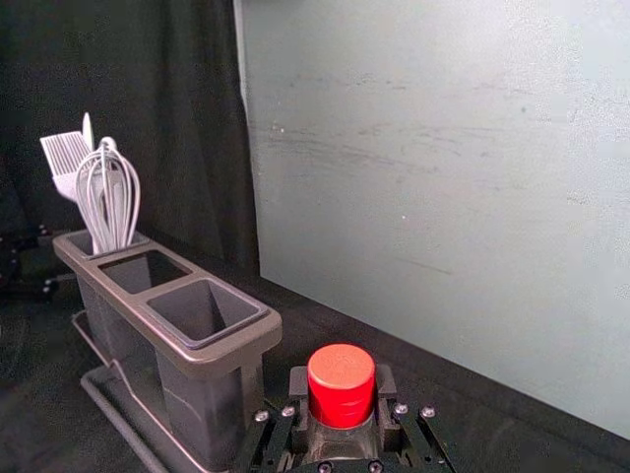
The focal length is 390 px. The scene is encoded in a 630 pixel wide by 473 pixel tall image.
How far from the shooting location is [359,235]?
83.8 cm

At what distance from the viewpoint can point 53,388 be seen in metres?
0.384

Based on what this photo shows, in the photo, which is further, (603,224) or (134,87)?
(134,87)

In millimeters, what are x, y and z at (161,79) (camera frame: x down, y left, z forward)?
(-348, 334, 846)

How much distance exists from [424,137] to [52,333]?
2.070 feet

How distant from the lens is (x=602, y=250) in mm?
560

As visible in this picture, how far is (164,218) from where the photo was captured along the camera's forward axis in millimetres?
960

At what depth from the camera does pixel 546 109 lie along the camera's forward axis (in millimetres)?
556

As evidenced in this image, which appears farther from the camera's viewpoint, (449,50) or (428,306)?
(428,306)

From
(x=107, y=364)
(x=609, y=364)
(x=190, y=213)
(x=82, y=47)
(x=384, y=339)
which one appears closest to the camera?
(x=107, y=364)

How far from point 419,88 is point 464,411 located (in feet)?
1.705

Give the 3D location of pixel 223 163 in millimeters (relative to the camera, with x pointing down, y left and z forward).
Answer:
(-184, 223, 957)

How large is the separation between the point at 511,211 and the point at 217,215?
2.267 ft

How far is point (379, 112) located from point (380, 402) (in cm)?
66.0

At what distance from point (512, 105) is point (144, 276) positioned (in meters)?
0.565

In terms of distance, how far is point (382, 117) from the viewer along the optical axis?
725 mm

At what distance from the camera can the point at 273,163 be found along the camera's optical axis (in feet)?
3.094

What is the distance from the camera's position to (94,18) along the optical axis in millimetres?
741

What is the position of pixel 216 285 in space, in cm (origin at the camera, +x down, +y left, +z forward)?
(3.1, 6.5, 25.6)

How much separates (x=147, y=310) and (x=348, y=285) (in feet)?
2.304

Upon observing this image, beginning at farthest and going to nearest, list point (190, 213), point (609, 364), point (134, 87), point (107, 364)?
point (190, 213) > point (134, 87) > point (609, 364) > point (107, 364)

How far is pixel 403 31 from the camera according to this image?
653 millimetres

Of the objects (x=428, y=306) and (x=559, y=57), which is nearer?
(x=559, y=57)
